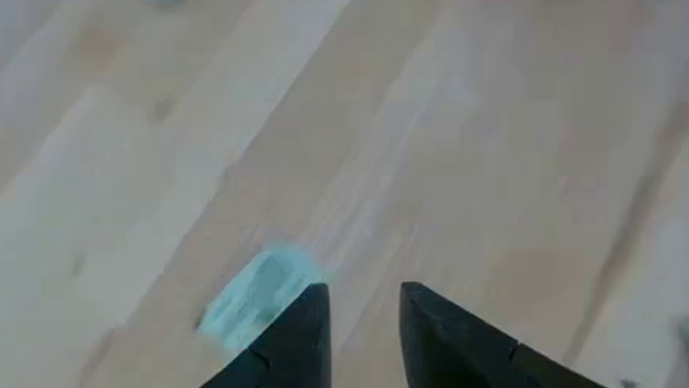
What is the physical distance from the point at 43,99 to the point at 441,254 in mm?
219

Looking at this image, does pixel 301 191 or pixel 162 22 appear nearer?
pixel 301 191

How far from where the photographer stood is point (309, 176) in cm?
25.2

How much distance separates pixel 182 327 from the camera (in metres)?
0.224

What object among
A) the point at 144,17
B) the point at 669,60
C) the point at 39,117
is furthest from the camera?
the point at 669,60

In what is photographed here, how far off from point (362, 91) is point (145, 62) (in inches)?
4.64

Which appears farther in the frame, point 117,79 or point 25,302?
point 117,79

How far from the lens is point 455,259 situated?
24.5 centimetres

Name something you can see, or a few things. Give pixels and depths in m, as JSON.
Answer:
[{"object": "sachet", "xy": [255, 296], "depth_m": 0.230}]

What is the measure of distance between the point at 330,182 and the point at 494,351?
18.4cm

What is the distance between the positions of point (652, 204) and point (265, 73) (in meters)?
0.213

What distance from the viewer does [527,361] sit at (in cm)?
7.0

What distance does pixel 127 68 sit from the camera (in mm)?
262

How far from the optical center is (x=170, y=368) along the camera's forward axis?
0.218 meters

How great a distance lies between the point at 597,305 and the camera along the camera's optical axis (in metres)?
0.244

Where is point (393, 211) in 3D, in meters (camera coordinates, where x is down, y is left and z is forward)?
(0.009, -0.024, 0.250)

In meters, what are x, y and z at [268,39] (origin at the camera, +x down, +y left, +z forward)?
(-0.085, 0.042, 0.275)

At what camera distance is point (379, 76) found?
274 mm
